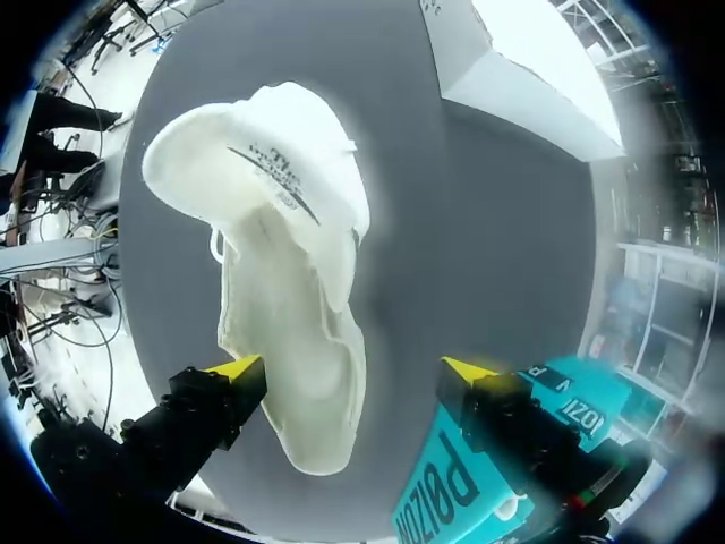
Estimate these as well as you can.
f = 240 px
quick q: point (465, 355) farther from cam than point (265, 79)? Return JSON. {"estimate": true}
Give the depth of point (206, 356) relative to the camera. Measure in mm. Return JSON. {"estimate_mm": 214}
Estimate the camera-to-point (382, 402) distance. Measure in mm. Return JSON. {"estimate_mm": 242}
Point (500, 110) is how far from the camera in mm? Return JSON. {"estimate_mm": 188}
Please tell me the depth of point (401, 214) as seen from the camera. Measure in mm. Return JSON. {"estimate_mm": 211}
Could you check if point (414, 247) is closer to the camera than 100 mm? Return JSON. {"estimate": false}
